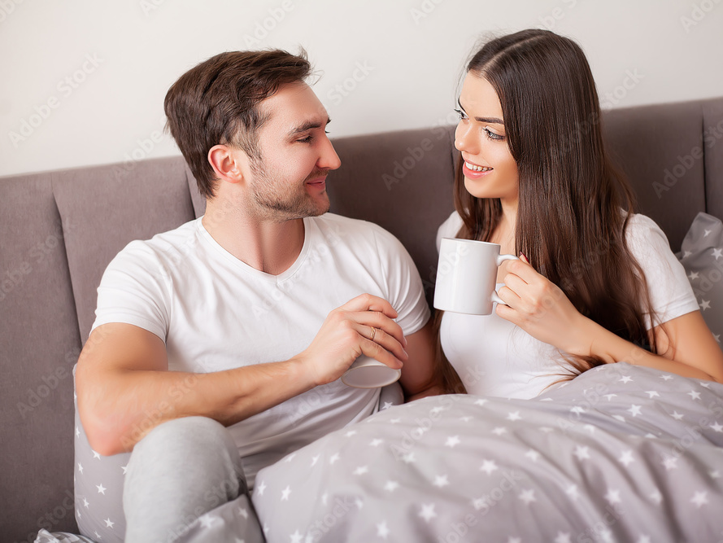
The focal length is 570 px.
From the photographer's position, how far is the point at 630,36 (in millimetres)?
1519

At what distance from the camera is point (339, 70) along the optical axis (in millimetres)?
1463

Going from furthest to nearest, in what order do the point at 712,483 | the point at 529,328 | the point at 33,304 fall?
the point at 33,304, the point at 529,328, the point at 712,483

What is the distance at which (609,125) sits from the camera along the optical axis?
1435mm

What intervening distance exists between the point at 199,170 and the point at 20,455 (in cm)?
76

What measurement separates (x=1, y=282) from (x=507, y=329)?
3.58ft

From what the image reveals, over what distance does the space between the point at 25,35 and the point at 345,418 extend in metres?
1.15

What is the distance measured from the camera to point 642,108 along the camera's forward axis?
1.44 meters

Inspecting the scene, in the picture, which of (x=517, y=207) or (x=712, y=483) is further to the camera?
(x=517, y=207)

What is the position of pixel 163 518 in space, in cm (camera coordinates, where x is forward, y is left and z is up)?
(74, 25, -32)

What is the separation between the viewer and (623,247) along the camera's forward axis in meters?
1.13

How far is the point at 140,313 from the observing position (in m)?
1.09

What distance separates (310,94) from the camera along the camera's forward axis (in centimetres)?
122

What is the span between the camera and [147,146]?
1.45 metres

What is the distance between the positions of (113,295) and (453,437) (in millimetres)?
698

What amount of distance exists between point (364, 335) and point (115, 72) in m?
0.92

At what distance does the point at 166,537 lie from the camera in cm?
73

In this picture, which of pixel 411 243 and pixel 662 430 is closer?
pixel 662 430

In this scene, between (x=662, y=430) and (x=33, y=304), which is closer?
(x=662, y=430)

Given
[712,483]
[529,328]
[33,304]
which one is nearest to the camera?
[712,483]

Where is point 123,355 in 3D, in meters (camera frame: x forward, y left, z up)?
(1.02, 0.42, -0.15)

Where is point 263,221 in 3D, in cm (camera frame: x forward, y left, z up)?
(124, 21, 11)

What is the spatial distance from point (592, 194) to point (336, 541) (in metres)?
0.83
